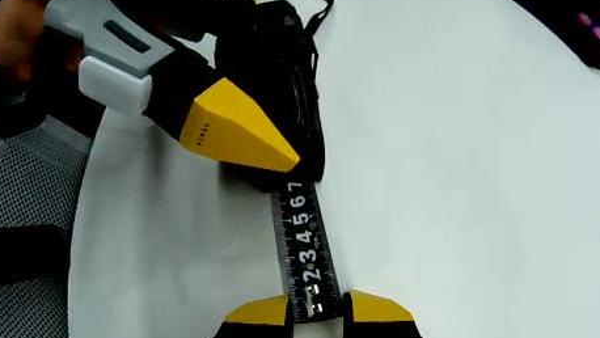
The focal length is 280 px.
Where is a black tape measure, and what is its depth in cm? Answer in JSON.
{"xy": [308, 271], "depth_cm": 11.3}
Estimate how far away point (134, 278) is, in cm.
14.1
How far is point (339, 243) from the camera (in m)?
0.144
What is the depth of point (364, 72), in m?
0.212
